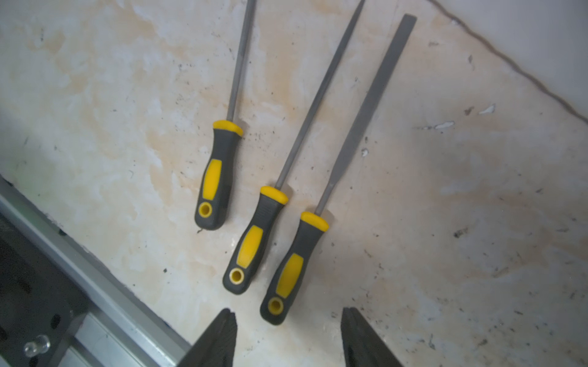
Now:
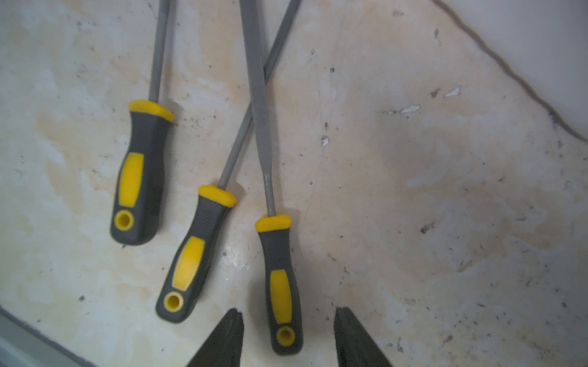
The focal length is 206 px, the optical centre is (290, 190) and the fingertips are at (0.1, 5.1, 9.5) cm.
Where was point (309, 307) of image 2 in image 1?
[346, 297]
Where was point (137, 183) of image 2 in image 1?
[216, 182]
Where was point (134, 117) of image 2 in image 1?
[216, 133]
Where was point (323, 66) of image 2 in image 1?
[365, 90]
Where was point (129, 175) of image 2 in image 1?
[210, 176]
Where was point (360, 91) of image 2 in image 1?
[397, 111]
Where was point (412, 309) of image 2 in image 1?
[444, 308]
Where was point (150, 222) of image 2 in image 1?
[221, 213]
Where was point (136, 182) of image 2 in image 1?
[215, 181]
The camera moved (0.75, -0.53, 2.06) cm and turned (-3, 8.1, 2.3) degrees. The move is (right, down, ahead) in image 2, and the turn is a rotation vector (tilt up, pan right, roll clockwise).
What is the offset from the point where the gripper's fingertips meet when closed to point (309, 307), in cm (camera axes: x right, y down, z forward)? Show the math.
In image 1: (346, 297)
Lens distortion: small
Corrected for the turn = (346, 297) rotated by (3, -8.1, -2.3) degrees = (318, 279)
Disparity in y = 279 - 307 = -28 px
Pixels from centre = 279 - 190 = 89 px
Depth = (focal length * move down - pixels from centre * move ahead) / disparity = (206 * (-0.53) - 89 * 2.06) / (-28) = (-109.18 - 183.34) / (-28) = -292.52 / (-28) = 10.4 cm
Right of the camera: about 1.0 cm
Down from the camera: about 5.5 cm
Offset = (right, down, depth) - fingertips = (1.0, 5.5, 10.4) - (0.1, 5.1, 9.5) = (0.9, 0.4, 0.9) cm
Between the fingers? maybe
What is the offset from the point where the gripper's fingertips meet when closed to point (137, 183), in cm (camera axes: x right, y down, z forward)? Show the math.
In image 1: (216, 182)
Lens distortion: small
Corrected for the turn = (216, 182) rotated by (3, -8.1, -2.3) degrees = (180, 174)
Disparity in x = 180 - 137 = 43 px
Pixels from centre = 180 - 290 = -110 px
Depth = (focal length * move right - pixels from centre * move ahead) / disparity = (206 * 0.75 - (-110) * 2.06) / 43 = (154.5 - (-226.6)) / 43 = 381.1 / 43 = 8.9 cm
Right of the camera = (x - centre x) * depth / focal length = (137 - 290) * 8.9 / 206 = -6.6 cm
Down from the camera = (y - centre y) * depth / focal length = (183 - 190) * 8.9 / 206 = -0.3 cm
Offset = (right, down, depth) - fingertips = (-6.6, -0.3, 8.9) - (0.1, 5.1, 9.5) = (-6.7, -5.4, -0.6) cm
Between the fingers? no
